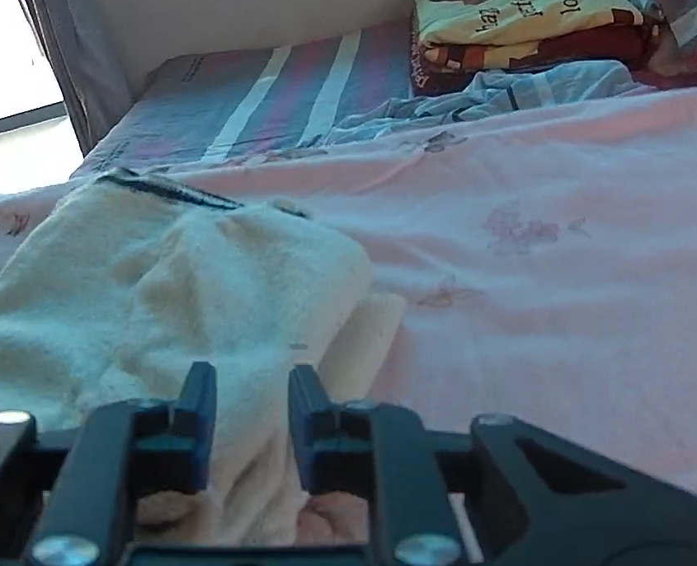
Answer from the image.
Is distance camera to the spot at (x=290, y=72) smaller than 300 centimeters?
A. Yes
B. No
A
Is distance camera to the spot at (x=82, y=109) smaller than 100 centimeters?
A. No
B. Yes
A
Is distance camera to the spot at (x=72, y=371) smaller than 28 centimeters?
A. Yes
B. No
A
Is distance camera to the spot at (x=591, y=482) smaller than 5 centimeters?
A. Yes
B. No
B
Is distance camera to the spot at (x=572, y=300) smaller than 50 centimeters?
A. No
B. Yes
B
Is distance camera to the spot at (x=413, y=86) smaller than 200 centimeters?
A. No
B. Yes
B
